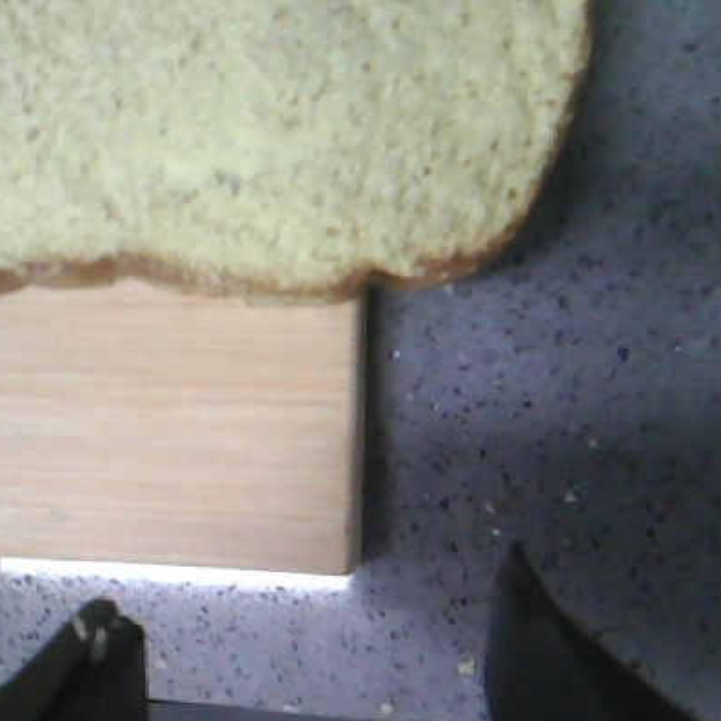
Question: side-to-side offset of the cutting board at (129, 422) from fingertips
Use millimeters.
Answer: left 44 mm

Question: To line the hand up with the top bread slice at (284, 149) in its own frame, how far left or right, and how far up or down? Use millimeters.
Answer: left 6 mm, up 56 mm

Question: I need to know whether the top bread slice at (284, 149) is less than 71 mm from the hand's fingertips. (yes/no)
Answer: no

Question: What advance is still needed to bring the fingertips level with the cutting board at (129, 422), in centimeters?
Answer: 11.0 cm

